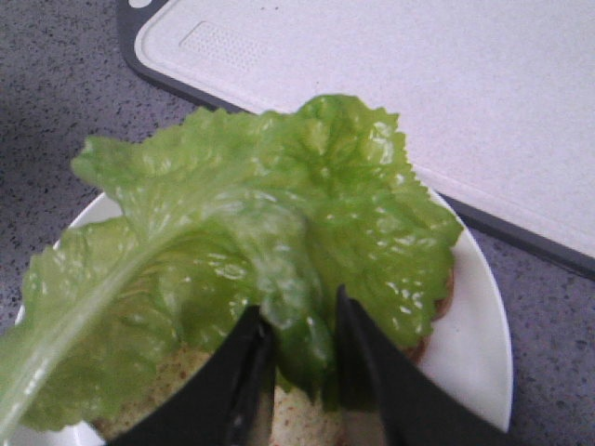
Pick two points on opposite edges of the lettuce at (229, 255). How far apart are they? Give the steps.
Actual size ≈ 13.3 cm
Opposite edges: (23, 285), (456, 223)
Size in pixels = √((456 − 23)² + (285 − 223)²) = 437 px
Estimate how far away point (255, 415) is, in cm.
8.6
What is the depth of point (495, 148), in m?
0.216
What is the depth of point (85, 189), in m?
0.236
